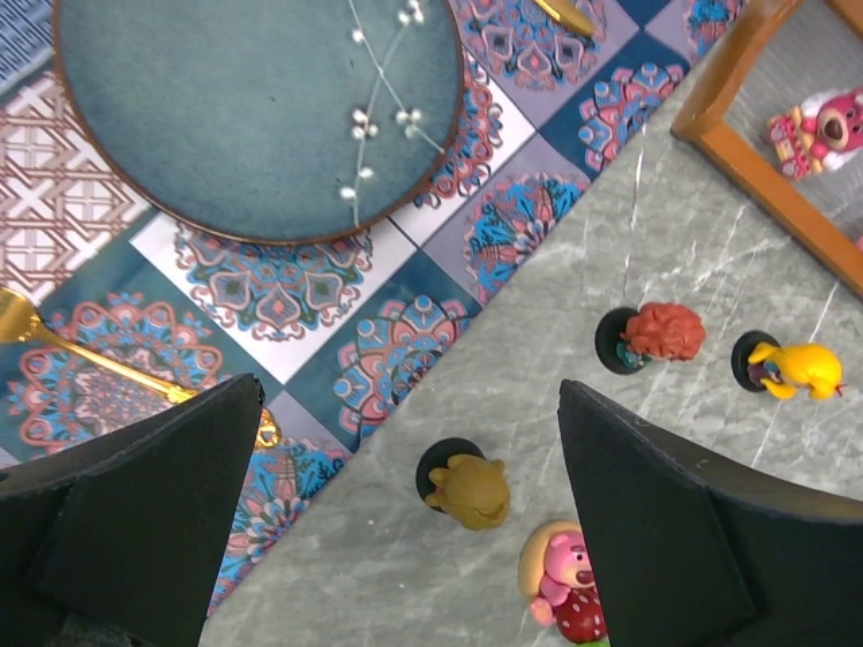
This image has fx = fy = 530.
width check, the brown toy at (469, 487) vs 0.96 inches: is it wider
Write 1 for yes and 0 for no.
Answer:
1
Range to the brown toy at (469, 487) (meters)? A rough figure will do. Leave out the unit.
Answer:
0.28
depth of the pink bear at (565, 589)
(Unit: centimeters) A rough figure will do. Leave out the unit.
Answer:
31
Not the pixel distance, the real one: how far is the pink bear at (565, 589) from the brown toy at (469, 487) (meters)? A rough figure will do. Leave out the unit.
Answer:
0.10
